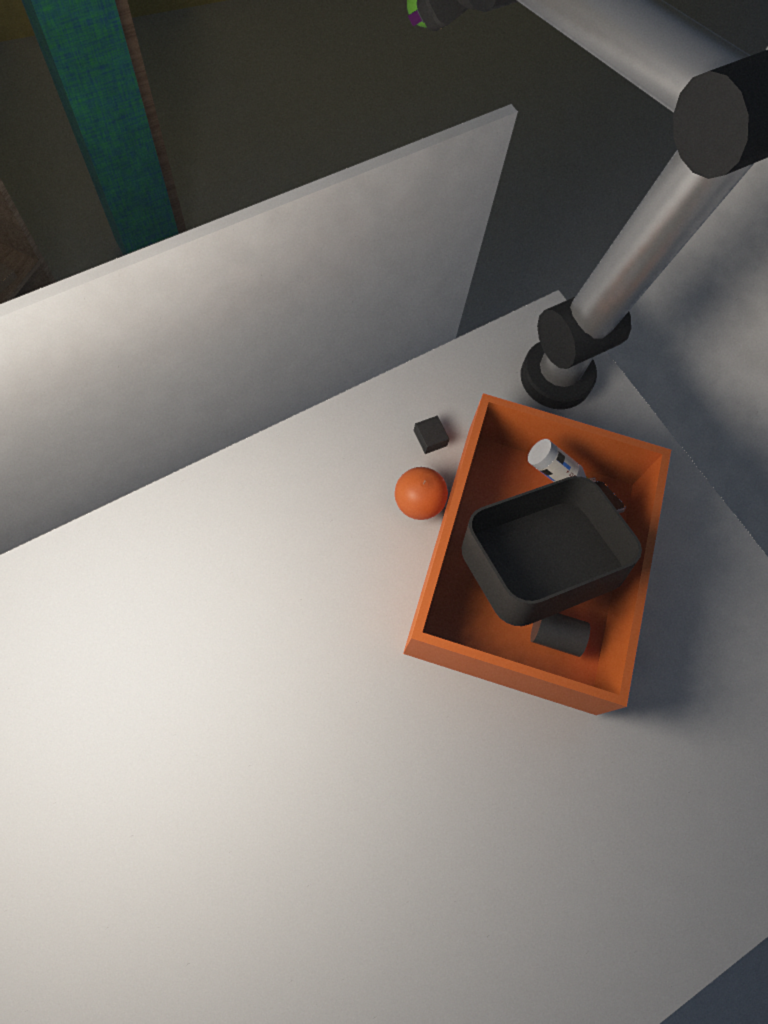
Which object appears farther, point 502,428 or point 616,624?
point 502,428

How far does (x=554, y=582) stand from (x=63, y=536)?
2.442 feet

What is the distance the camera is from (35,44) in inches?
107.30

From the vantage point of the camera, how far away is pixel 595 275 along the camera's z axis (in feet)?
3.313

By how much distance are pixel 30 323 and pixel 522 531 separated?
0.787 m

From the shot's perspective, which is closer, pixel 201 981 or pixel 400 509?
pixel 201 981

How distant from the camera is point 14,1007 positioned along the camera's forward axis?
903 millimetres

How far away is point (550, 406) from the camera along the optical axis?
4.113 ft

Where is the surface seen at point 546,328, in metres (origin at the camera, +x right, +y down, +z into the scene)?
(0.255, -0.288, 1.141)

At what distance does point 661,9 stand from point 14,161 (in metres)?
2.462

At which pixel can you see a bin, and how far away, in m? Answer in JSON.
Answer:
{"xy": [549, 549], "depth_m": 1.063}

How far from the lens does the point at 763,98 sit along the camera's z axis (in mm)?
676

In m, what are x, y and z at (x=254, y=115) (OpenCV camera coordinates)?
(-0.476, -1.456, 2.672)

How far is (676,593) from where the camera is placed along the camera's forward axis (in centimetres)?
115.7

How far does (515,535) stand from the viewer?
1.074 metres

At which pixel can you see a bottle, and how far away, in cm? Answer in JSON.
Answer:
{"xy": [553, 461], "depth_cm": 108.2}

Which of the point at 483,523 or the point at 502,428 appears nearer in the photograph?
the point at 483,523

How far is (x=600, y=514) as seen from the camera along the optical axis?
3.499 feet

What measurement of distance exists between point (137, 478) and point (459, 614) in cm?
86.1
